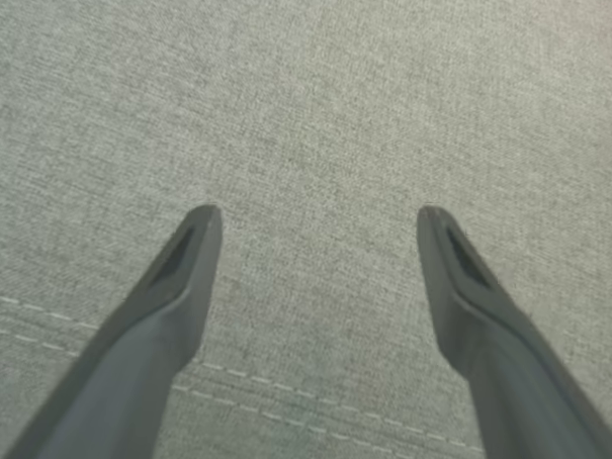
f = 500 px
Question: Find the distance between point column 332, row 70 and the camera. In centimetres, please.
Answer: roughly 16.6 cm

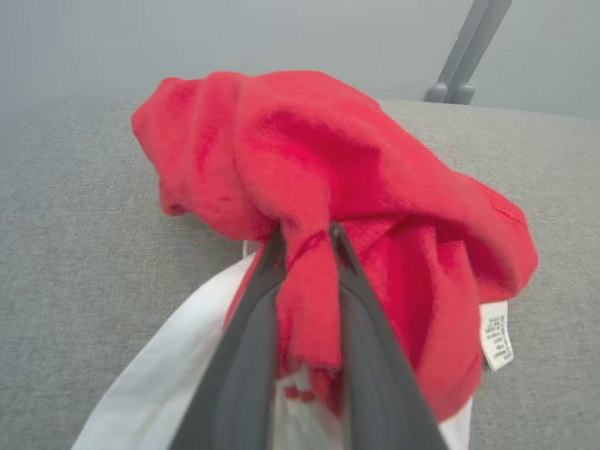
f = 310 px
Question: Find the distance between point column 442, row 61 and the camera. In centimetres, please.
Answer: roughly 55.4 cm

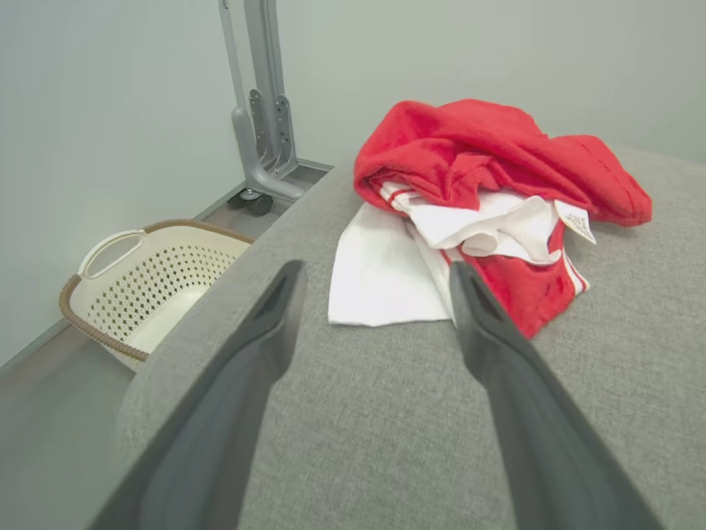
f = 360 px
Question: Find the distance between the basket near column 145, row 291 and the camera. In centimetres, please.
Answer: roughly 64.0 cm

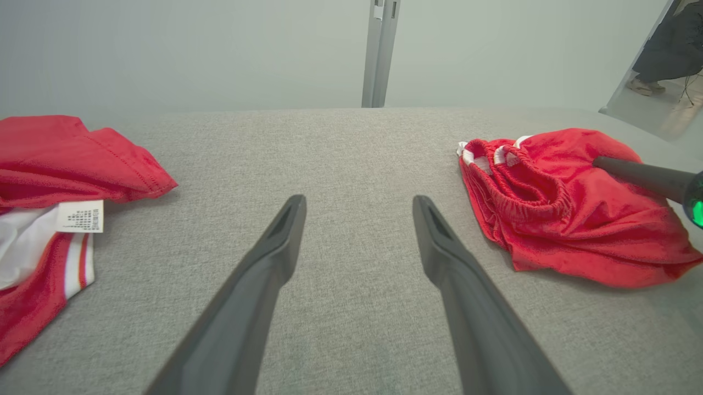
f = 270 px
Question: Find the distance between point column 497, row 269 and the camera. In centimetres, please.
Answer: roughly 19.8 cm

